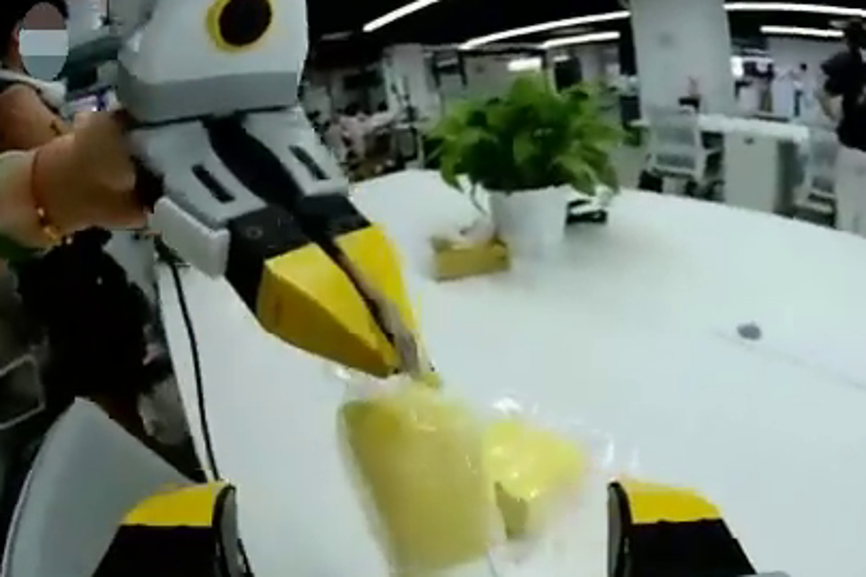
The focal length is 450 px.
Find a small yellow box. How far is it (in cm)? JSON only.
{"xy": [482, 257], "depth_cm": 75.9}
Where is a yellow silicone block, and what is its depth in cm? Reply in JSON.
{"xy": [413, 439], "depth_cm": 13.2}
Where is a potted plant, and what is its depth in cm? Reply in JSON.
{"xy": [529, 144], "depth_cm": 66.6}
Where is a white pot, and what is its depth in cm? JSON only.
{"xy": [529, 219], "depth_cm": 76.0}
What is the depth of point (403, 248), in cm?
97.3
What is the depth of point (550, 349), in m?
0.530
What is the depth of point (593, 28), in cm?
467.9
